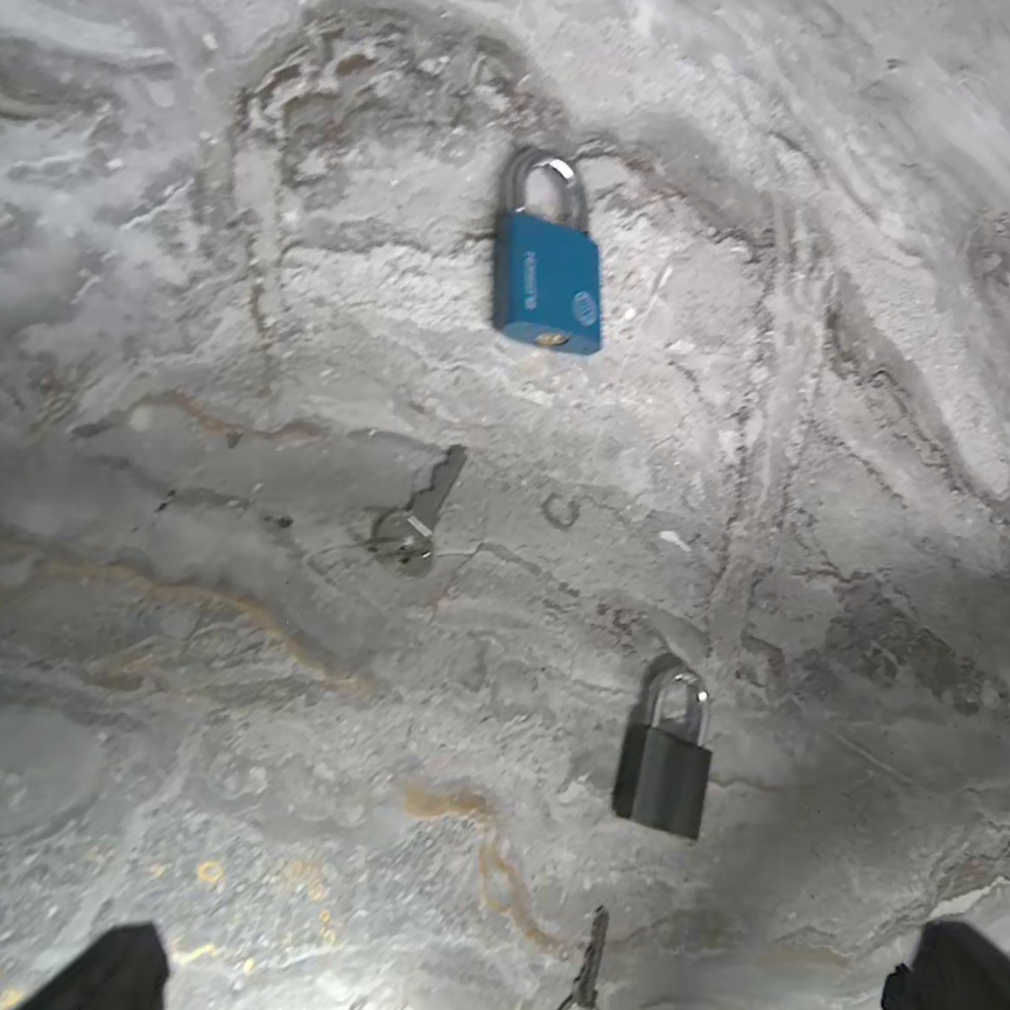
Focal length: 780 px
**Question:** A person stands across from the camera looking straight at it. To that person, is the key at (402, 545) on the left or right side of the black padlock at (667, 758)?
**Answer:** right

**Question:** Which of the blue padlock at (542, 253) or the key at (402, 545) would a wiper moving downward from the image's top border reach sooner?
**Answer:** the blue padlock

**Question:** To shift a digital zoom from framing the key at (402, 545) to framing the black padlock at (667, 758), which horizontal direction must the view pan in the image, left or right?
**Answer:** right

